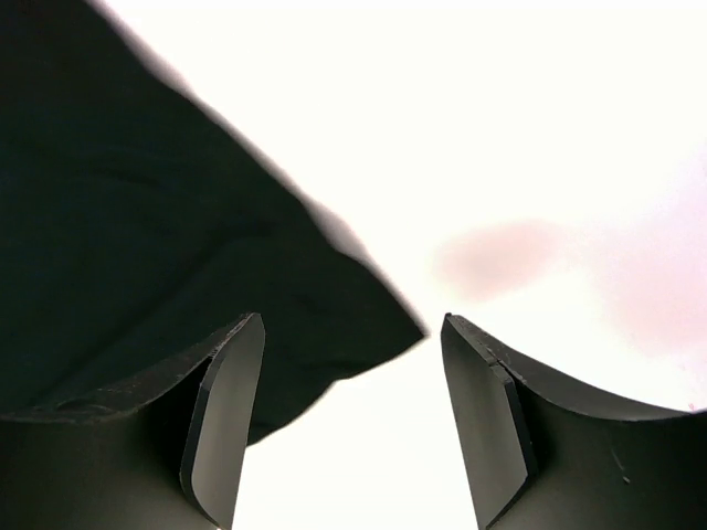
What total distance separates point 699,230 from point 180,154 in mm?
236

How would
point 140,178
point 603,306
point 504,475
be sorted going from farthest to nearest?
point 140,178
point 603,306
point 504,475

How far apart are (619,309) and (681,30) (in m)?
0.114

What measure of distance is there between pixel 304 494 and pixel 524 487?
0.677 feet

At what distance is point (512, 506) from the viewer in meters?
0.082

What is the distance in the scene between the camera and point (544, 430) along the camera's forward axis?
6.8 cm

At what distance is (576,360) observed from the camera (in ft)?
0.669

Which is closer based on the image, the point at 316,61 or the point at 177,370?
the point at 177,370

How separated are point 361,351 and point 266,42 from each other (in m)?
0.152

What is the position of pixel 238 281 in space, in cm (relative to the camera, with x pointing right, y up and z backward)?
(-5.7, -0.9, -22.3)

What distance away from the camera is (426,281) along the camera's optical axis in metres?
0.207

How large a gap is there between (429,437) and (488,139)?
0.152 metres

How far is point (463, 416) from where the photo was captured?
0.390ft

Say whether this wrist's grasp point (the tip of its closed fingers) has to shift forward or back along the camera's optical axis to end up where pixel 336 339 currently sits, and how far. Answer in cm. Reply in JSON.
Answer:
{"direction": "forward", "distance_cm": 7.3}

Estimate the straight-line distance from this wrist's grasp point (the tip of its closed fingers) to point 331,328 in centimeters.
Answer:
7.4

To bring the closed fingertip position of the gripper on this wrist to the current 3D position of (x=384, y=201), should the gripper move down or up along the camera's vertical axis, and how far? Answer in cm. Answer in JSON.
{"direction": "up", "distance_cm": 4.9}

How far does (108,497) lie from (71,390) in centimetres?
23.3

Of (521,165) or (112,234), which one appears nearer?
(521,165)

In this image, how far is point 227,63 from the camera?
19.8cm

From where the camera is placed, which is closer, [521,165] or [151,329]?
[521,165]

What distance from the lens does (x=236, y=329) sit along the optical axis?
125mm

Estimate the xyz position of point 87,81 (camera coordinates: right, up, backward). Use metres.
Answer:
(-0.129, 0.089, -0.211)

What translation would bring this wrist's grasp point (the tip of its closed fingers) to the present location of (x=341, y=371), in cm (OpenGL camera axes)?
(-0.4, -3.5, -7.7)

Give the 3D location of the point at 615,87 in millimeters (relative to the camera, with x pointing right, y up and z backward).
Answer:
(107, 71, -174)

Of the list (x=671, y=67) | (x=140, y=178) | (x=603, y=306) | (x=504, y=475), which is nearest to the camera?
(x=504, y=475)

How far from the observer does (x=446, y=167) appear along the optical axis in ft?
0.632

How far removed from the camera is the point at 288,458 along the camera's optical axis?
0.246 meters
